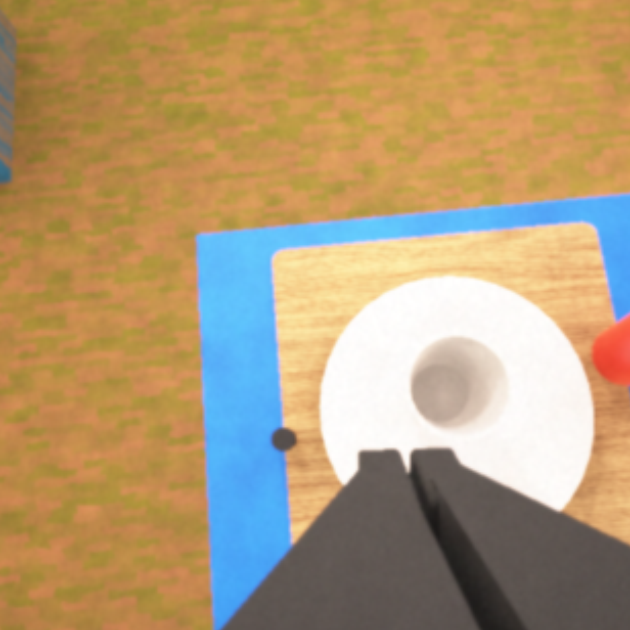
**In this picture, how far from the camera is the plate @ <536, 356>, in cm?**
50.5 cm

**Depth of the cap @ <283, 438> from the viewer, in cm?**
48.3 cm

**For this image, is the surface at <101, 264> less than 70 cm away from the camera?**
nope

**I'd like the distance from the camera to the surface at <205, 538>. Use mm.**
1300 mm

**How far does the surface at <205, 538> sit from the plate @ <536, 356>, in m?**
1.011 m

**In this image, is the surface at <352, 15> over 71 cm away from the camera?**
yep

